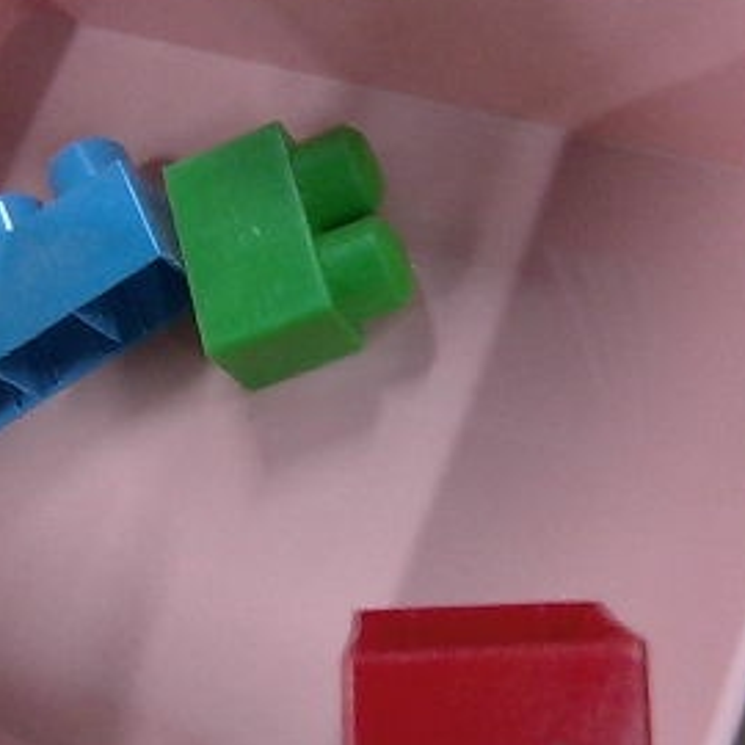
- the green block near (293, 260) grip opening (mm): 55
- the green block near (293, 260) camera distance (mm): 351
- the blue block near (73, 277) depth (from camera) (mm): 371
